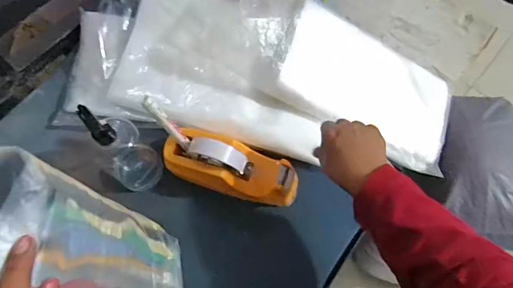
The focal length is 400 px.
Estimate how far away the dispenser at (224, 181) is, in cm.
56.8
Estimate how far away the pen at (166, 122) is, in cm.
54.7
